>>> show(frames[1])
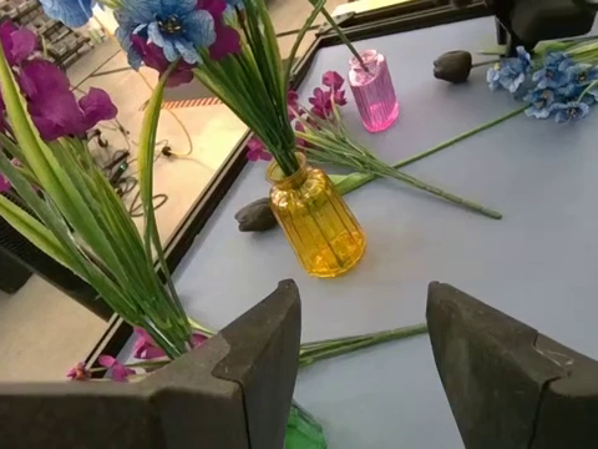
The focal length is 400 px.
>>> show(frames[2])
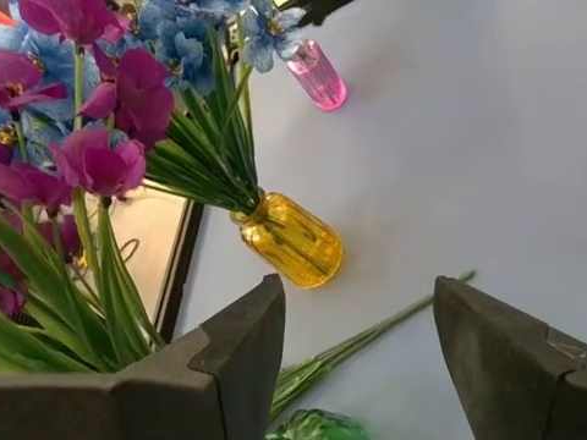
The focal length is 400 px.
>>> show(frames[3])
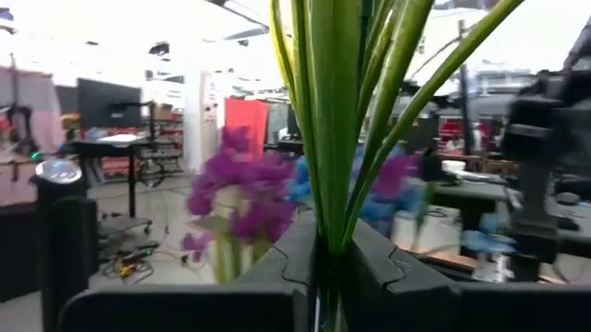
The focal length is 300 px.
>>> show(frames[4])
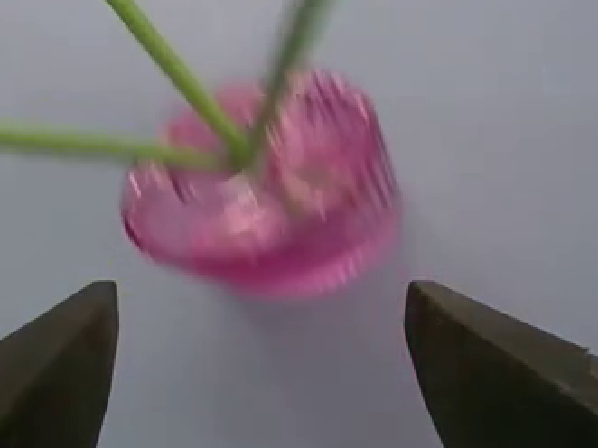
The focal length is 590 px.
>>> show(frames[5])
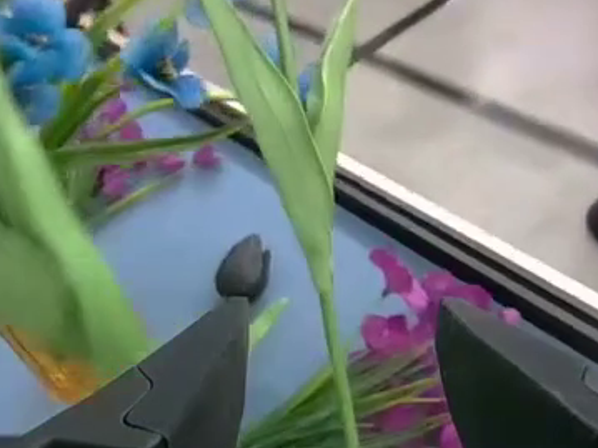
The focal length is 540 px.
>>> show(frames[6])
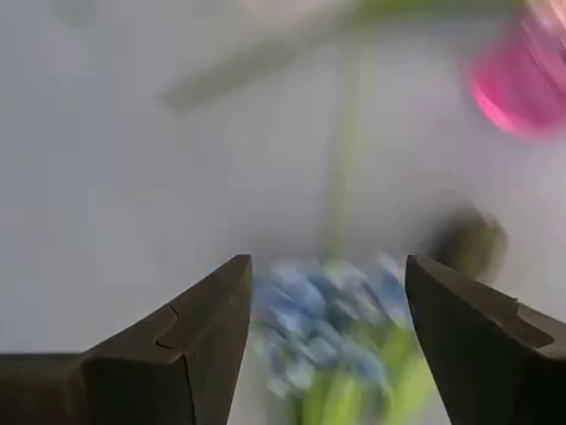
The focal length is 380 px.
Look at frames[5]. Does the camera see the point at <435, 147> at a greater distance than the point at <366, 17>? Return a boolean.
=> False
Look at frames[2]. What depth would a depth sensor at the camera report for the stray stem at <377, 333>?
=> It's 31.8 cm away.
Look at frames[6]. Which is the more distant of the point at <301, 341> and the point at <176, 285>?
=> The point at <176, 285> is further.
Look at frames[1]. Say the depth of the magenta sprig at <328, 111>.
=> The camera is 52.1 cm from the magenta sprig at <328, 111>.
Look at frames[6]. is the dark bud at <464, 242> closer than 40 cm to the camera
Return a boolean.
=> True
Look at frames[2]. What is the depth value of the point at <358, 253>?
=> That's 37.1 cm.
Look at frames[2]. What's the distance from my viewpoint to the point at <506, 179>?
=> Estimated at 31.9 cm.
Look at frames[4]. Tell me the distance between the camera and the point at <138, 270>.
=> Its depth is about 22.0 cm.
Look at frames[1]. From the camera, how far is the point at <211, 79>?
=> About 23.7 cm from the camera.
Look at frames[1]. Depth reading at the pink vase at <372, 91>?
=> Close to 45.7 cm.
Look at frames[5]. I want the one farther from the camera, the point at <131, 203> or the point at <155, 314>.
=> It would be the point at <131, 203>.
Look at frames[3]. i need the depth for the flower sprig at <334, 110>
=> Looks like 7.5 cm.
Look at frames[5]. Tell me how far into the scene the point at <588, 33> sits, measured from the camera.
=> Depth: 189.1 cm.
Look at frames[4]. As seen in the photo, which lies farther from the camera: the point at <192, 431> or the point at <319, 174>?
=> The point at <192, 431> sits farther back.
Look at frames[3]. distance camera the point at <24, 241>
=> I'd estimate 197.6 cm.
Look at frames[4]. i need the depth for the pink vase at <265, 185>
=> Maybe 13.5 cm.
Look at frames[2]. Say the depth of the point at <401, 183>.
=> 38.1 cm.
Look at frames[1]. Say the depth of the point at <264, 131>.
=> Approximately 27.4 cm.
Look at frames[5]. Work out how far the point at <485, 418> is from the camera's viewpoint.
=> 8.5 cm from the camera.
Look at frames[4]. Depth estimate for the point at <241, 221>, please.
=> It's 13.4 cm away.
